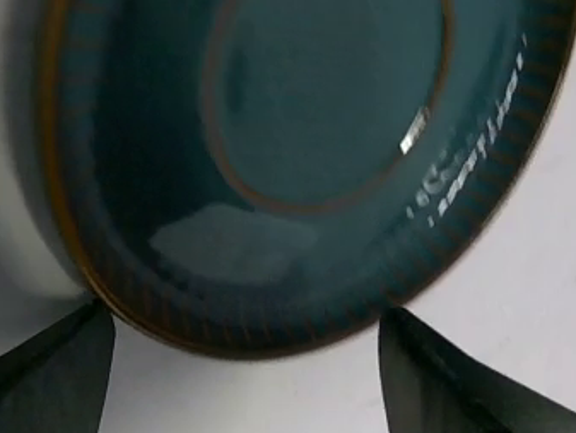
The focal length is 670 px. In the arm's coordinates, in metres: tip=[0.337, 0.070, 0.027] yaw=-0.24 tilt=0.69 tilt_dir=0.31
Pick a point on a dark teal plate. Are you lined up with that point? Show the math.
Dark teal plate: at (310, 23)
Spot straight below the gripper: (208, 285)
Offset right in the picture ~ 0.027 m
Offset up in the picture ~ 0.058 m
Picture right, in the arm's axes = (cos(yaw), sin(yaw)) = (cos(-0.24), sin(-0.24)) = (0.971, -0.238)
Picture up, in the arm's axes = (-sin(yaw), cos(yaw)) = (0.238, 0.971)
Move = offset right * picture right + offset up * picture up = 0.027 * (0.971, -0.238) + 0.058 * (0.238, 0.971) = (0.040, 0.050) m
Target = tip + move = (0.337, 0.070) + (0.040, 0.050) = (0.377, 0.120) m
Distance to move = sqrt(0.040**2 + 0.050**2) = 0.064 m
Lined up (within 0.02 m)? 0.064 >= 0.02, so no
